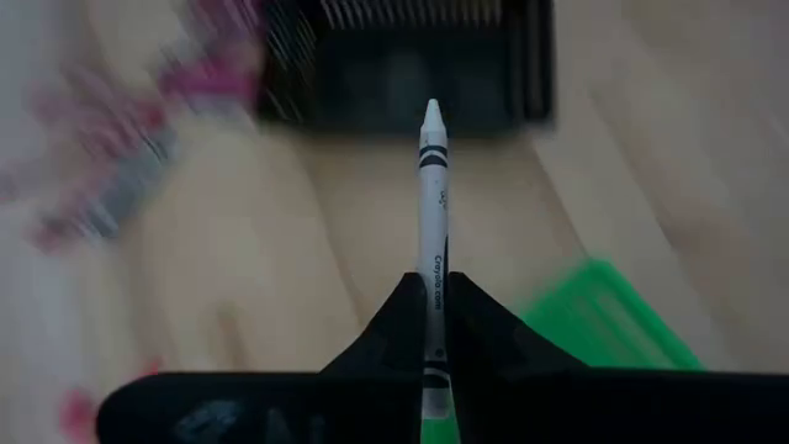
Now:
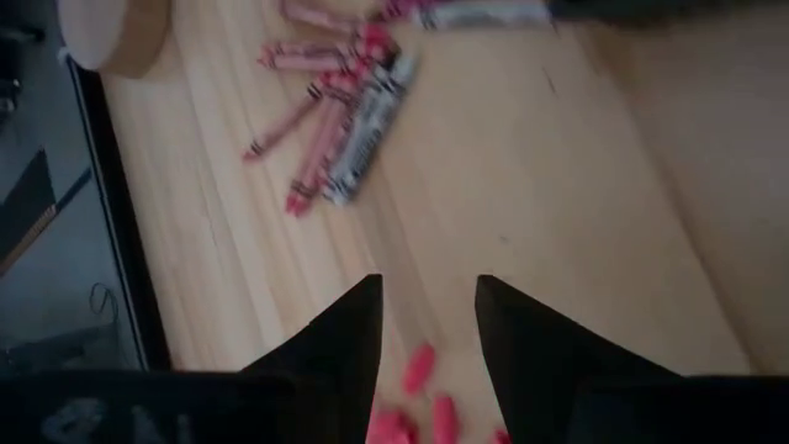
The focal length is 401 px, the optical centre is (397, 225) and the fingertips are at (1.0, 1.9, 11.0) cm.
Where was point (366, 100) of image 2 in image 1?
[134, 158]
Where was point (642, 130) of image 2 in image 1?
[323, 209]
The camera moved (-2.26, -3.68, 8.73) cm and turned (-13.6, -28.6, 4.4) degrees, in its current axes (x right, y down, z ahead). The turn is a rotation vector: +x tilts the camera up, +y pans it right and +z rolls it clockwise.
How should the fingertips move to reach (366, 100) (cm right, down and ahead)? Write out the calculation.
Same point in image 1: (134, 158)
Lens distortion: small, but the shift is too small to rely on once the turn is undone
Estimated depth ≈ 21.5 cm
Right of the camera = (x - centre x) * depth / focal length = (366 - 397) * 21.5 / 401 = -1.7 cm
Down from the camera = (y - centre y) * depth / focal length = (100 - 225) * 21.5 / 401 = -6.7 cm
From the fingertips = (right, down, depth) - fingertips = (-1.7, -6.7, 21.5) - (1.0, 1.9, 11.0) = (-2.7, -8.6, 10.5) cm
Would the fingertips close on that exact spot? no
